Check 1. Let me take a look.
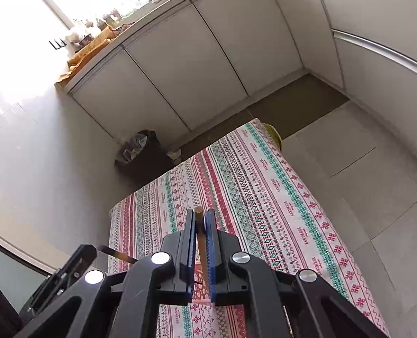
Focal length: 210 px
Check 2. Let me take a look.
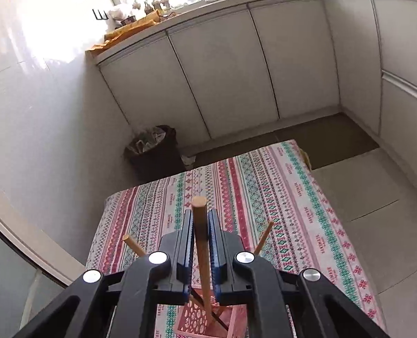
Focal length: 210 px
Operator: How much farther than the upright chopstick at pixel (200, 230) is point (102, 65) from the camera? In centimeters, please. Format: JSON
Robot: {"result_cm": 79.1}
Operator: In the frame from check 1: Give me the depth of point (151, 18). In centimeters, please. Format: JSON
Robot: {"result_cm": 79.4}
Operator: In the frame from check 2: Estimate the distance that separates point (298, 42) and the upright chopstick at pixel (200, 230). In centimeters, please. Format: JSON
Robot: {"result_cm": 108.6}
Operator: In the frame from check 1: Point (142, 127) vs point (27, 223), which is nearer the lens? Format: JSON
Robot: {"result": "point (27, 223)"}
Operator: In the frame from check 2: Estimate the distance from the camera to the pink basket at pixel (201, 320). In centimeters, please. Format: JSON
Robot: {"result_cm": 26.2}
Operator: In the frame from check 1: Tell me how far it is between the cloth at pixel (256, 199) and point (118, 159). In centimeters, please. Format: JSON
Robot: {"result_cm": 88.1}
